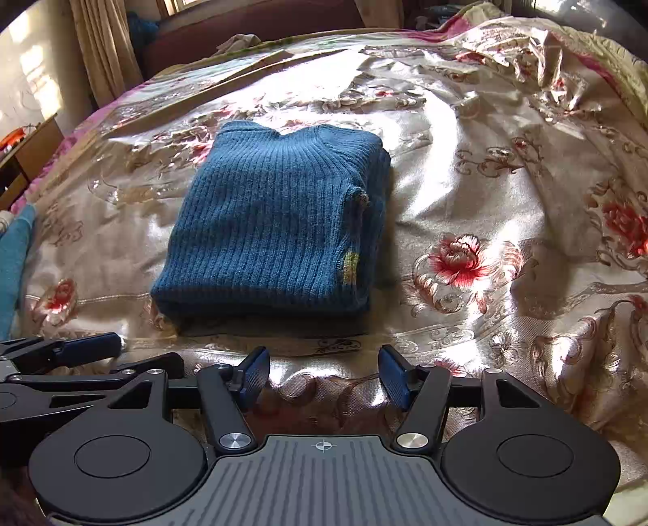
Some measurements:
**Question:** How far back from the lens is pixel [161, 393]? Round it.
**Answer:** ~7 cm.

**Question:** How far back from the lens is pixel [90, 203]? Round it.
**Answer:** ~36 cm.

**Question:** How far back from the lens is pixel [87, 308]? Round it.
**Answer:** ~24 cm.

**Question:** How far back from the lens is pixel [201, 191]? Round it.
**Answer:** ~23 cm.

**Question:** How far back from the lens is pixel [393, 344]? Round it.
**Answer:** ~18 cm.

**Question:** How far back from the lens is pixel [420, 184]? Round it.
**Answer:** ~27 cm.

